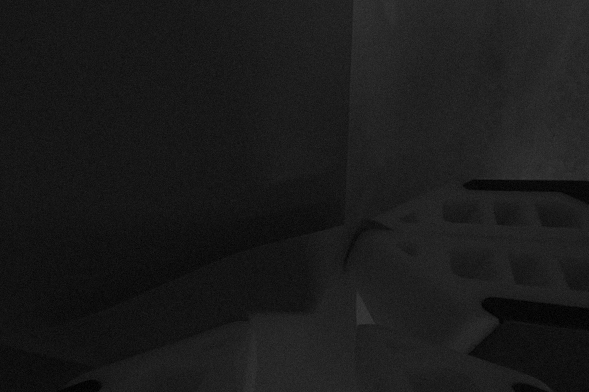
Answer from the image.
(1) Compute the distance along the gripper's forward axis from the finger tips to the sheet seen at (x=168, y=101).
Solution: 5 mm
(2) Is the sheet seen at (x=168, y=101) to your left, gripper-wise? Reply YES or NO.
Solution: YES
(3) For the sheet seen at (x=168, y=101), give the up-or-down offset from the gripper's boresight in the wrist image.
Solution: up by 55 mm
